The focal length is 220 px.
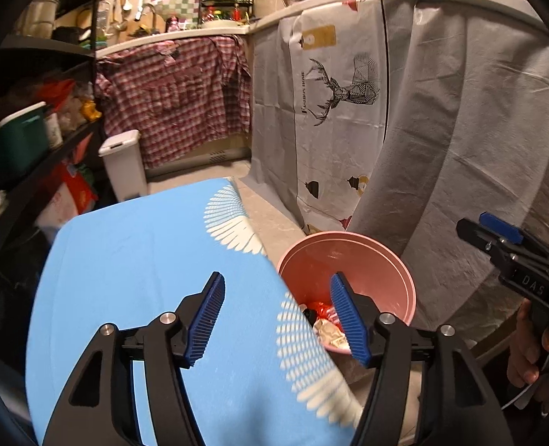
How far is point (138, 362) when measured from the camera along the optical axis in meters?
0.188

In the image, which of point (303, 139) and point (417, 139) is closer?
point (417, 139)

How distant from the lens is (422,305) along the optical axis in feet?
1.220

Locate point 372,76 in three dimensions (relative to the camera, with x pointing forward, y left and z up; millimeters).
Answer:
(356, -206, 311)

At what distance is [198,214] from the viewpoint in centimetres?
41.7

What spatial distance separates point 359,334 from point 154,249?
35.5cm

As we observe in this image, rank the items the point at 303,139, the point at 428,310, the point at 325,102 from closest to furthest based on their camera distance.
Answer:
the point at 428,310 → the point at 325,102 → the point at 303,139

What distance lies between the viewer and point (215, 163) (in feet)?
4.334

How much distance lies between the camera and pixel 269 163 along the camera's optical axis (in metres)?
1.006

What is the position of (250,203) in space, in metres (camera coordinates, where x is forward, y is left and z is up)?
(1.002, 0.110, 0.088)

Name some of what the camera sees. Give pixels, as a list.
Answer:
- pale hanging cloth (475, 129)

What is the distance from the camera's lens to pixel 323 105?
49.4 centimetres

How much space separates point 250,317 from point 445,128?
431 mm

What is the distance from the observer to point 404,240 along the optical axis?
16.45 inches

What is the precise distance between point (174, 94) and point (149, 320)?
42.57 inches

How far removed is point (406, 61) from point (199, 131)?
41.64 inches

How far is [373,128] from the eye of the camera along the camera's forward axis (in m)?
0.420
